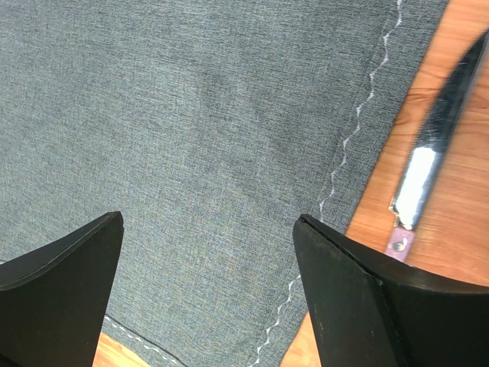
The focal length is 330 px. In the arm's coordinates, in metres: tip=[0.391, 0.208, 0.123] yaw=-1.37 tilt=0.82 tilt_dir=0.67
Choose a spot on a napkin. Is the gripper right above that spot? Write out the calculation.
Napkin: at (154, 114)
Spot straight below the gripper: (269, 184)
Gap right in the image ≈ -0.100 m
Gap up in the image ≈ 0.052 m
Image right, in the arm's axes = (cos(yaw), sin(yaw)) = (cos(-1.37), sin(-1.37)) = (0.199, -0.980)
Image up, in the arm's axes = (-sin(yaw), cos(yaw)) = (0.980, 0.199)
Move = gap right × image right + gap up × image up = -0.100 × (0.199, -0.980) + 0.052 × (0.980, 0.199) = (0.031, 0.108) m
Target = tip + move = (0.391, 0.208) + (0.031, 0.108) = (0.422, 0.316) m
Length of the move = √(0.031² + 0.108²) = 0.112 m
Lined up (within 0.02 m)? 0.112 ≥ 0.02, so no
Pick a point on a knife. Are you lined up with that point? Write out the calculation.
Knife: at (433, 145)
Spot straight below the gripper: (269, 184)
Gap right in the image ≈ 0.098 m
Gap up in the image ≈ 0.030 m
Image right, in the arm's axes = (cos(yaw), sin(yaw)) = (cos(-1.37), sin(-1.37)) = (0.199, -0.980)
Image up, in the arm's axes = (-sin(yaw), cos(yaw)) = (0.980, 0.199)
Move = gap right × image right + gap up × image up = 0.098 × (0.199, -0.980) + 0.030 × (0.980, 0.199) = (0.049, -0.090) m
Target = tip + move = (0.391, 0.208) + (0.049, -0.090) = (0.440, 0.118) m
Length of the move = √(0.049² + (-0.090)²) = 0.102 m
Lined up (within 0.02 m)? 0.102 ≥ 0.02, so no
